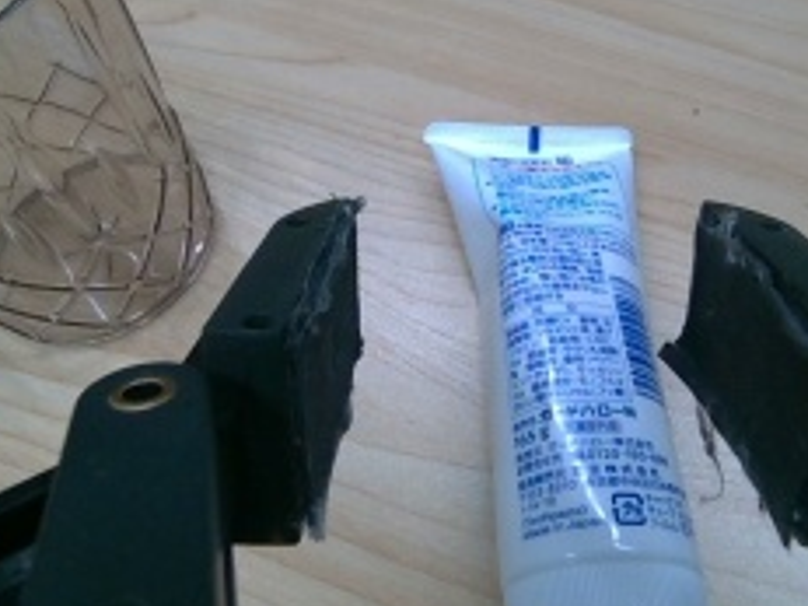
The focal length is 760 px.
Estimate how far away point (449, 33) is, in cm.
27.1
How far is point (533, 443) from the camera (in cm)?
15.3
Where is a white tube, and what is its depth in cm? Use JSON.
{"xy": [603, 572], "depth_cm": 13.5}
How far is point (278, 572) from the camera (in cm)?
17.4
